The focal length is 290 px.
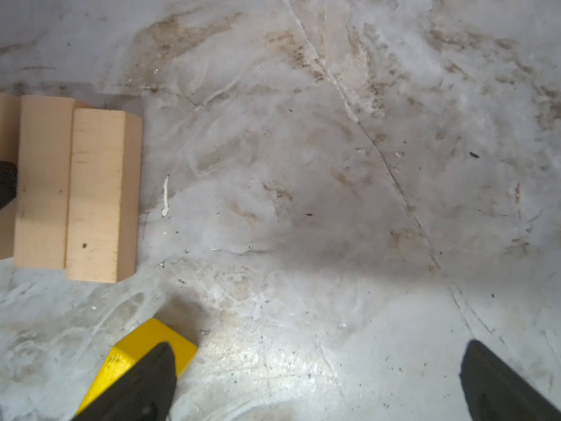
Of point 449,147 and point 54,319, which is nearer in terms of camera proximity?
point 449,147

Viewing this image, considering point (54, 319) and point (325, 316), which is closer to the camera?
point (325, 316)

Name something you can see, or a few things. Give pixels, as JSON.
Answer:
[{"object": "yellow block", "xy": [151, 334]}]

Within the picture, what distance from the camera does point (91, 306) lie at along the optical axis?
0.17 meters

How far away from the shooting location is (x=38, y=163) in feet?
0.50

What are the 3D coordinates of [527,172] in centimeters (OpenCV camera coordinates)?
(12.4, -1.7, 13.2)

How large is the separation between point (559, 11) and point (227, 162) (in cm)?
18.1

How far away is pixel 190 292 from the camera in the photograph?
16.1 centimetres

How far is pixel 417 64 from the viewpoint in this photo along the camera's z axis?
13.6 cm

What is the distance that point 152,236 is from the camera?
162 millimetres

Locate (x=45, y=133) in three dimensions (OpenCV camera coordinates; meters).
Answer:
(-0.107, -0.034, 0.151)

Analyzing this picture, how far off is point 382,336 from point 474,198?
80 mm

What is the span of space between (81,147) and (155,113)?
3.5 centimetres

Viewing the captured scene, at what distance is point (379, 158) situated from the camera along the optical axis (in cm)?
14.2

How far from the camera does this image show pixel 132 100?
0.16 meters

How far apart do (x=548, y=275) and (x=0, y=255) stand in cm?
26.5

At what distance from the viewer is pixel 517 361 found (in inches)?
5.46
